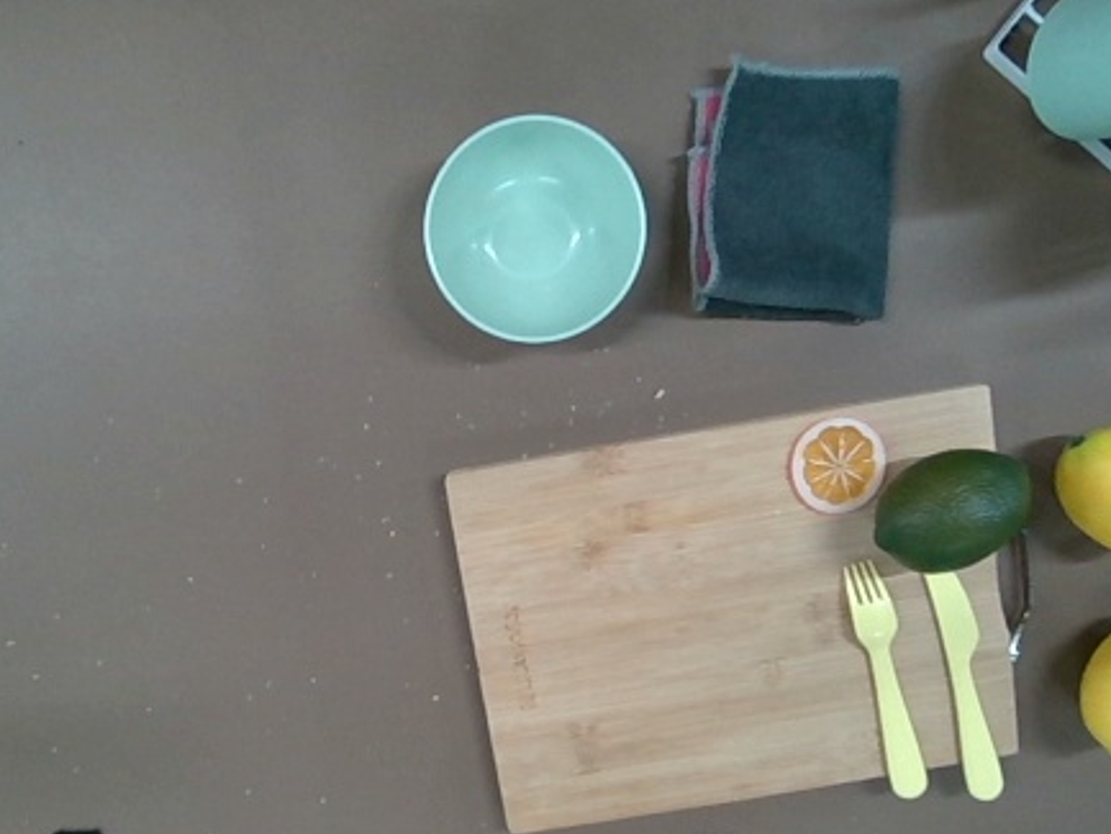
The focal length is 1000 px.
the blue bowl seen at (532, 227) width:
0.120 m.
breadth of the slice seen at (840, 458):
0.055 m.
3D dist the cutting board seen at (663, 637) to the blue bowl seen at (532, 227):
0.259 m.
